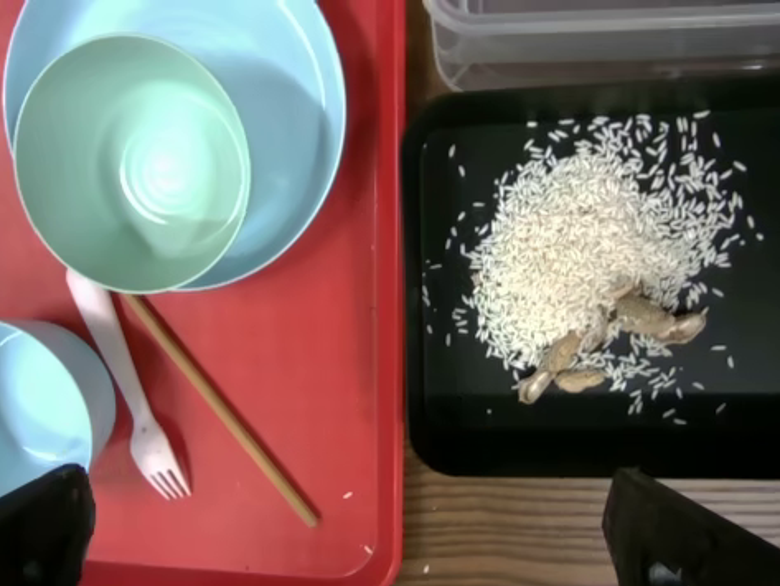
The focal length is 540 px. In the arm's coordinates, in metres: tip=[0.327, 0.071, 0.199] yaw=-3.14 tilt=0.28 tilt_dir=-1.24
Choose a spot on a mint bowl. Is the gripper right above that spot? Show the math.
Mint bowl: pixel (129, 164)
Spot straight below the gripper: (384, 298)
Offset right in the image ~ -0.144 m
Offset up in the image ~ 0.073 m
Image right, in the arm's axes = (cos(yaw), sin(yaw)) = (cos(-3.14), sin(-3.14)) = (-1.000, -0.002)
Image up, in the arm's axes = (-sin(yaw), cos(yaw)) = (0.002, -1.000)
Move = offset right * image right + offset up * image up = -0.144 * (-1.000, -0.002) + 0.073 * (0.002, -1.000) = (0.144, -0.073) m
Goal = tip + move = (0.327, 0.071) + (0.144, -0.073) = (0.471, -0.002) m
Length of the move = sqrt(0.144**2 + (-0.073)**2) = 0.161 m
Lined up (within 0.02 m)? 0.161 >= 0.02, so no
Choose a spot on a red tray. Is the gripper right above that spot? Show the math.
Red tray: pixel (378, 330)
Spot straight below the gripper: (384, 298)
Offset right in the image ~ -0.003 m
Offset up in the image ~ -0.019 m
Image right, in the arm's axes = (cos(yaw), sin(yaw)) = (cos(-3.14), sin(-3.14)) = (-1.000, -0.002)
Image up, in the arm's axes = (-sin(yaw), cos(yaw)) = (0.002, -1.000)
Move = offset right * image right + offset up * image up = -0.003 * (-1.000, -0.002) + (-0.019) * (0.002, -1.000) = (0.003, 0.019) m
Goal = tip + move = (0.327, 0.071) + (0.003, 0.019) = (0.330, 0.090) m
Length of the move = sqrt(0.003**2 + 0.019**2) = 0.019 m
Lined up (within 0.02 m)? 0.019 < 0.02, so yes
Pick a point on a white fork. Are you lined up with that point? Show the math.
White fork: pixel (129, 396)
Spot straight below the gripper: (384, 298)
Offset right in the image ~ -0.155 m
Offset up in the image ~ -0.066 m
Image right, in the arm's axes = (cos(yaw), sin(yaw)) = (cos(-3.14), sin(-3.14)) = (-1.000, -0.002)
Image up, in the arm's axes = (-sin(yaw), cos(yaw)) = (0.002, -1.000)
Move = offset right * image right + offset up * image up = -0.155 * (-1.000, -0.002) + (-0.066) * (0.002, -1.000) = (0.155, 0.066) m
Goal = tip + move = (0.327, 0.071) + (0.155, 0.066) = (0.482, 0.137) m
Length of the move = sqrt(0.155**2 + 0.066**2) = 0.168 m
Lined up (within 0.02 m)? 0.168 >= 0.02, so no
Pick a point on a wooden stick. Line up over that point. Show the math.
Wooden stick: pixel (225, 418)
Spot straight below the gripper: (384, 298)
Offset right in the image ~ -0.094 m
Offset up in the image ~ -0.076 m
Image right, in the arm's axes = (cos(yaw), sin(yaw)) = (cos(-3.14), sin(-3.14)) = (-1.000, -0.002)
Image up, in the arm's axes = (-sin(yaw), cos(yaw)) = (0.002, -1.000)
Move = offset right * image right + offset up * image up = -0.094 * (-1.000, -0.002) + (-0.076) * (0.002, -1.000) = (0.094, 0.076) m
Goal = tip + move = (0.327, 0.071) + (0.094, 0.076) = (0.421, 0.147) m
Length of the move = sqrt(0.094**2 + 0.076**2) = 0.121 m
Lined up before the move (within 0.02 m)? 0.121 >= 0.02, so no
